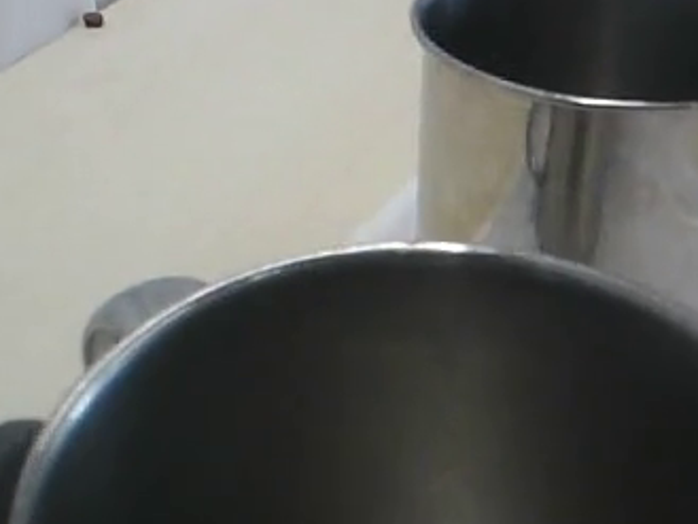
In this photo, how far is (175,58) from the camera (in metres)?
0.39

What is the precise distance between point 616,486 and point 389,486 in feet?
0.08

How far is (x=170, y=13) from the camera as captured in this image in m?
0.42

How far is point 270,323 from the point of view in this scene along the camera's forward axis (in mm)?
105

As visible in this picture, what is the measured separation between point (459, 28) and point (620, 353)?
0.475 feet

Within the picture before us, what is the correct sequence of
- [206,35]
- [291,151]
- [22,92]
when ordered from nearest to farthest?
[291,151] → [22,92] → [206,35]

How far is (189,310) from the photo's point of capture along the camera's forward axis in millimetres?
100

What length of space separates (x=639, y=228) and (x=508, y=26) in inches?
2.79

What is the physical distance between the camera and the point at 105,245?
286mm

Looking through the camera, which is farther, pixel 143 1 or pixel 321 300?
pixel 143 1

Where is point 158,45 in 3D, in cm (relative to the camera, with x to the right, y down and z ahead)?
(-7.0, -8.0, 39.6)

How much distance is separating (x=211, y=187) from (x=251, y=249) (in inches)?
1.37

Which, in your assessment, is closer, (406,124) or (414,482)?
(414,482)

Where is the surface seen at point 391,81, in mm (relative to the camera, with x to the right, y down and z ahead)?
(15, -64, 373)

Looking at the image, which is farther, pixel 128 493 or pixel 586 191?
pixel 586 191

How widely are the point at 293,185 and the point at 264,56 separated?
0.312 feet

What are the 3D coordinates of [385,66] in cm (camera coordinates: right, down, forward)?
(1.3, -7.2, 38.5)

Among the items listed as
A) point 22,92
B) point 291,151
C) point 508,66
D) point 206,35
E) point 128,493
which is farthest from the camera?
point 206,35

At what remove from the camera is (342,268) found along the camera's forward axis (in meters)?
0.10

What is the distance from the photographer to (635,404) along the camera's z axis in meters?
0.10

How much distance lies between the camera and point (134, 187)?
1.020ft

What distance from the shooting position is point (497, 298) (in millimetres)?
106
